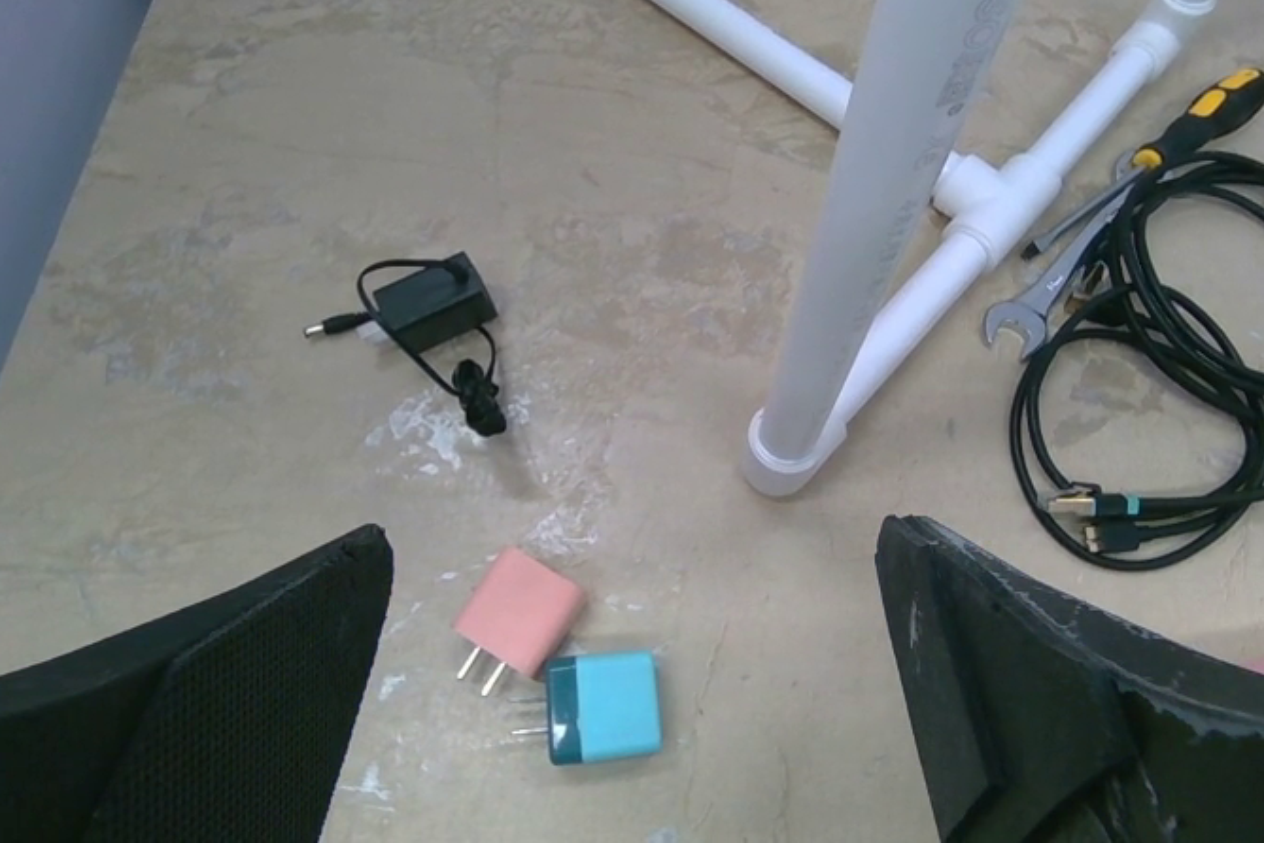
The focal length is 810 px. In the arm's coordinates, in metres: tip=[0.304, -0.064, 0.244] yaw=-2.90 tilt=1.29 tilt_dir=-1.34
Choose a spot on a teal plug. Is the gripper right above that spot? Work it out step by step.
Teal plug: at (603, 709)
Going straight down, the gripper lands at: (654, 673)
Gap right in the image ≈ -0.020 m
Gap up in the image ≈ -0.015 m
Image right, in the arm's axes = (cos(yaw), sin(yaw)) = (cos(-2.90), sin(-2.90)) = (-0.971, -0.239)
Image up, in the arm's axes = (-sin(yaw), cos(yaw)) = (0.239, -0.971)
Move = gap right × image right + gap up × image up = -0.020 × (-0.971, -0.239) + (-0.015) × (0.239, -0.971) = (0.016, 0.019) m
Goal = tip + move = (0.304, -0.064) + (0.016, 0.019) = (0.320, -0.045) m
Length of the move = √(0.016² + 0.019²) = 0.025 m
Lined up (within 0.02 m)? 0.025 ≥ 0.02, so no
